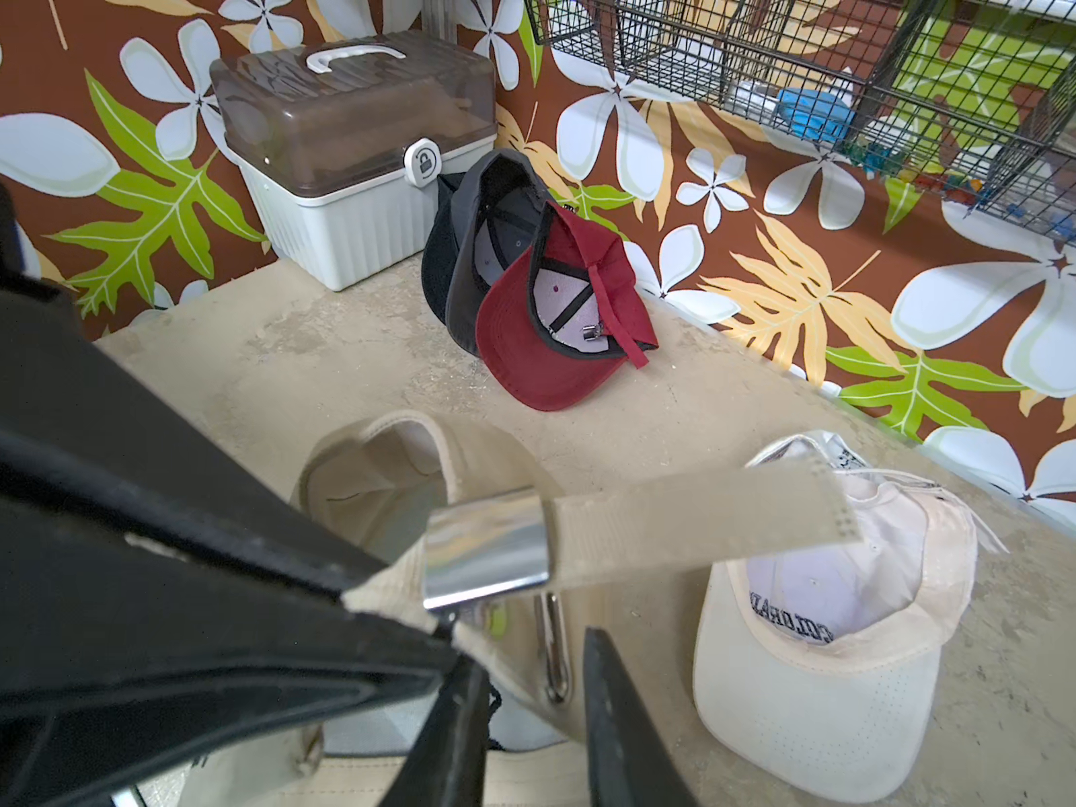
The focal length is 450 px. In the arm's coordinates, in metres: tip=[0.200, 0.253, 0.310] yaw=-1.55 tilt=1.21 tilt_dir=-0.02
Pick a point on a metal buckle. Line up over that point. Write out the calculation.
Metal buckle: at (487, 555)
Spot straight below the gripper: (535, 660)
Gap right in the image ≈ -0.012 m
Gap up in the image ≈ 0.005 m
Image right, in the arm's axes = (cos(yaw), sin(yaw)) = (cos(-1.55), sin(-1.55)) = (0.021, -1.000)
Image up, in the arm's axes = (-sin(yaw), cos(yaw)) = (1.000, 0.021)
Move = gap right × image right + gap up × image up = -0.012 × (0.021, -1.000) + 0.005 × (1.000, 0.021) = (0.005, 0.012) m
New position = tip + move = (0.200, 0.253) + (0.005, 0.012) = (0.205, 0.265) m
Length of the move = √(0.005² + 0.012²) = 0.013 m
Lined up before moving (within 0.02 m)? 0.013 < 0.02, so yes
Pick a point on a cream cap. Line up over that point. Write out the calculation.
Cream cap: at (825, 670)
Spot straight below the gripper: (535, 660)
Gap right in the image ≈ 0.254 m
Gap up in the image ≈ 0.071 m, ignoring height (the point only appears below the landing spot because of the viewpoint)
Image right, in the arm's axes = (cos(yaw), sin(yaw)) = (cos(-1.55), sin(-1.55)) = (0.021, -1.000)
Image up, in the arm's axes = (-sin(yaw), cos(yaw)) = (1.000, 0.021)
Move = gap right × image right + gap up × image up = 0.254 × (0.021, -1.000) + 0.071 × (1.000, 0.021) = (0.076, -0.253) m
New position = tip + move = (0.200, 0.253) + (0.076, -0.253) = (0.276, 0.000) m
Length of the move = √(0.076² + (-0.253)²) = 0.264 m
Lined up before moving (within 0.02 m)? 0.264 ≥ 0.02, so no
